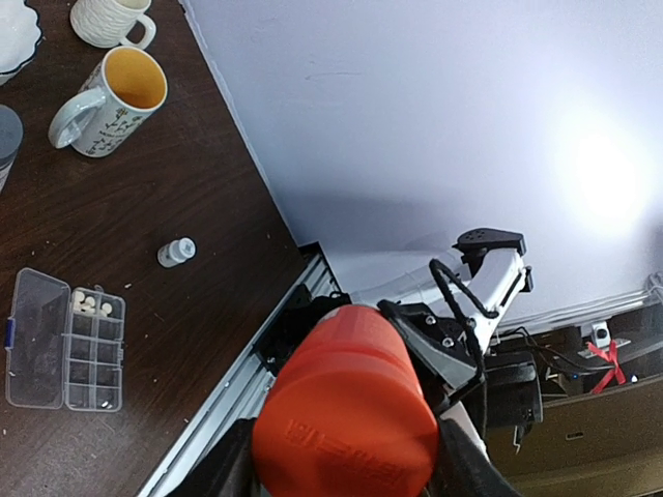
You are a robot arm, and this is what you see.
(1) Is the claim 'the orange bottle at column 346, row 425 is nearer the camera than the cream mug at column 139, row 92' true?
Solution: yes
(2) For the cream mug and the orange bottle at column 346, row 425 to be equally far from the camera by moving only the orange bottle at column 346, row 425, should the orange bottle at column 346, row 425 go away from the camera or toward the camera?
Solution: away from the camera
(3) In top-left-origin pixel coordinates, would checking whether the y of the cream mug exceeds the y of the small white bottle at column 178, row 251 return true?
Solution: no
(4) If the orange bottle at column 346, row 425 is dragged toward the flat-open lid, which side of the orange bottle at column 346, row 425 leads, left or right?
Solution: left
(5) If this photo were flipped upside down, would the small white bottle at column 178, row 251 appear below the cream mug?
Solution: no
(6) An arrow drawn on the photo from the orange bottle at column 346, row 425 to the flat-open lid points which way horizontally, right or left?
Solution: left
